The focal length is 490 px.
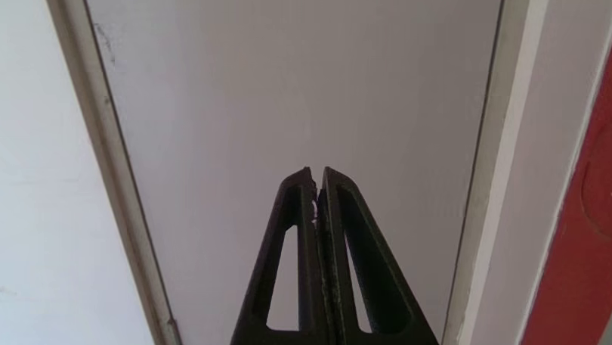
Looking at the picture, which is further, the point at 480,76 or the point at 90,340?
the point at 90,340

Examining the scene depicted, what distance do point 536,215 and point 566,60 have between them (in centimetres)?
23.2

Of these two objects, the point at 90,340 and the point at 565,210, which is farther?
the point at 90,340

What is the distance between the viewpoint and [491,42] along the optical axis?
0.653 meters

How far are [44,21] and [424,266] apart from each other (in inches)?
26.48

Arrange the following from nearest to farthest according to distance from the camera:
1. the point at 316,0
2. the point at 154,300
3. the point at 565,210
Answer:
the point at 316,0 < the point at 565,210 < the point at 154,300

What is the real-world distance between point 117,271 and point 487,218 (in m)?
0.601

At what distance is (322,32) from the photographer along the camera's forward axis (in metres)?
0.633

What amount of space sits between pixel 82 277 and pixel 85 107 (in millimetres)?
309

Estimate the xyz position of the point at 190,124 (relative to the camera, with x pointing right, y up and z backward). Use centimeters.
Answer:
(-16.4, 6.7, -68.5)

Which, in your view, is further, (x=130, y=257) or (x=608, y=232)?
(x=130, y=257)

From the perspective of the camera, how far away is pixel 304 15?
24.43 inches

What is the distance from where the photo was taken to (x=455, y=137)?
71.9 cm

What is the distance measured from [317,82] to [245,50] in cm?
10.3

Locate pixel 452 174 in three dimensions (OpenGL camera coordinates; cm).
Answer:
(21.8, -0.4, -75.0)

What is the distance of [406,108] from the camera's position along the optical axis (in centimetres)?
69.3

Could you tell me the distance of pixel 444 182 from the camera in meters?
0.758

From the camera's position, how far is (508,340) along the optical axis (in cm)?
88.4

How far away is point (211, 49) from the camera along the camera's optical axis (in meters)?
0.634

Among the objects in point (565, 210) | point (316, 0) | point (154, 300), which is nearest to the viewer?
point (316, 0)

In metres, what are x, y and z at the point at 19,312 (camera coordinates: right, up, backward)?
(-0.511, -0.248, -0.823)

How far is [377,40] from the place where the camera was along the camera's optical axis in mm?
643

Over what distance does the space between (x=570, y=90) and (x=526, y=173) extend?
0.408ft
